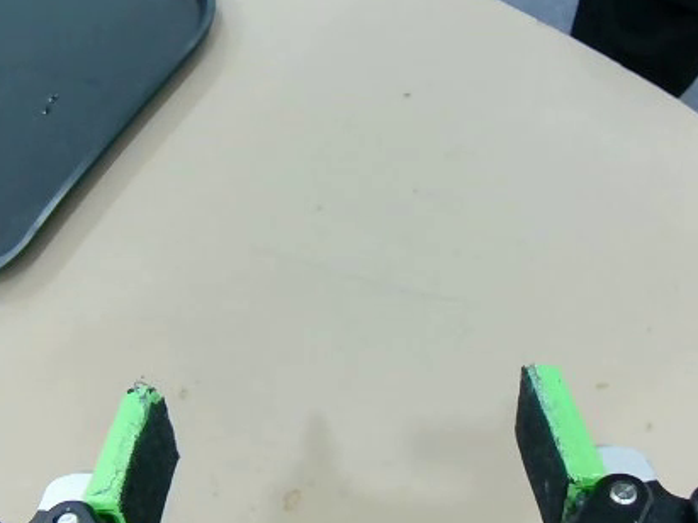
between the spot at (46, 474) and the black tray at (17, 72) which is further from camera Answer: the black tray at (17, 72)
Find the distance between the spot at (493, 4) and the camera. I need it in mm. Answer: 383 mm
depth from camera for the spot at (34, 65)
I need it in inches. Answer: 15.5 in
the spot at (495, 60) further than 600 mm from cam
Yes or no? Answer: no
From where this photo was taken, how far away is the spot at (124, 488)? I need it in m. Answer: 0.097 m
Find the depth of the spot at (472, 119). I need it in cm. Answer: 35.2 cm
